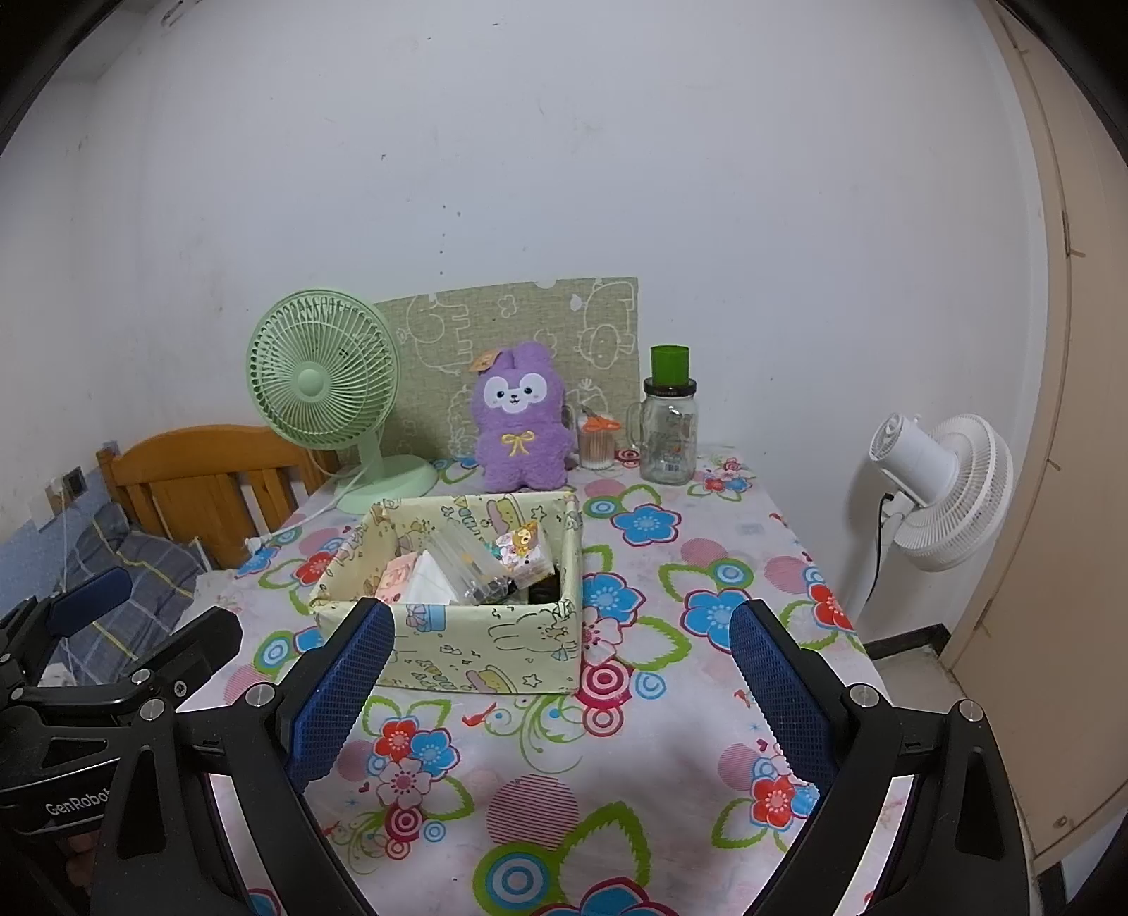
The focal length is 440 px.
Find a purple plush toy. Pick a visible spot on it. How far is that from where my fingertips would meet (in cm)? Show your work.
Where the fingertips would meet: at (564, 601), depth ≈ 12.9 cm
Purple plush toy: at (526, 443), depth ≈ 58.6 cm
Ahead = object depth − fingertip depth = 58.6 − 12.9 = 45.7 cm
Right of the fingertips ≈ -4.7 cm
Down from the fingertips ≈ -8.9 cm
Distance = √(ahead² + right² + down²) = √(45.7² + (-4.7)² + (-8.9)²) = 46.8 cm
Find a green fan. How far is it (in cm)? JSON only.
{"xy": [323, 361], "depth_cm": 44.6}
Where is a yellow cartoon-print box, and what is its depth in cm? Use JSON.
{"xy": [448, 647], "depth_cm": 27.3}
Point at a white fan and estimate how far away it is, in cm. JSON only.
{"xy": [918, 459], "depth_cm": 51.1}
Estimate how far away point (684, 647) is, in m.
0.334
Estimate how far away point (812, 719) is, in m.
0.065
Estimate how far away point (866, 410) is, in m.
0.663
